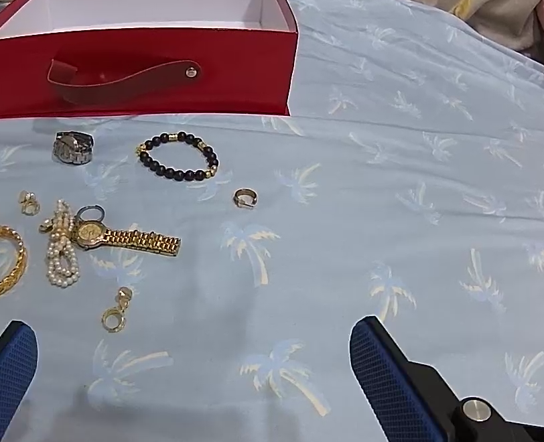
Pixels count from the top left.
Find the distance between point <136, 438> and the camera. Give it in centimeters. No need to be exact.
Approximately 19cm.
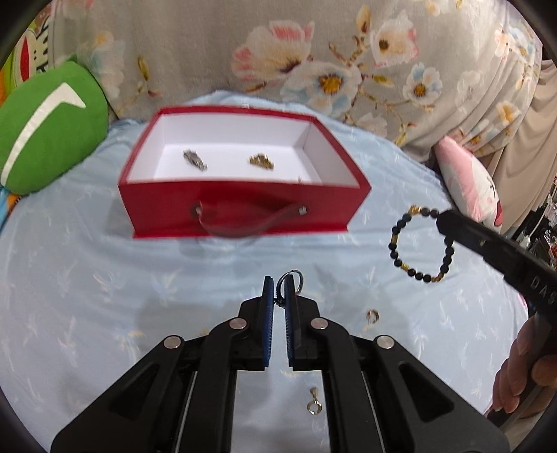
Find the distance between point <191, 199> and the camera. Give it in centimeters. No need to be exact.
Approximately 22cm.
